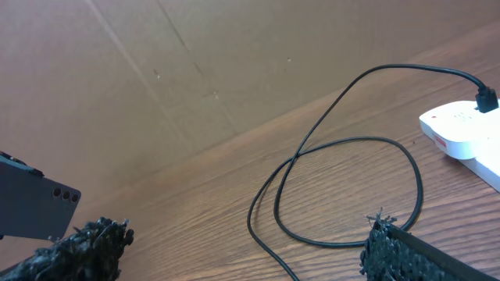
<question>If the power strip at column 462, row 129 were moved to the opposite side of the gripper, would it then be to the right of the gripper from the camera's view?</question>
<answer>no</answer>
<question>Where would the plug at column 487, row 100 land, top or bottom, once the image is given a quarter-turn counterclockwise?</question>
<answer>top</answer>
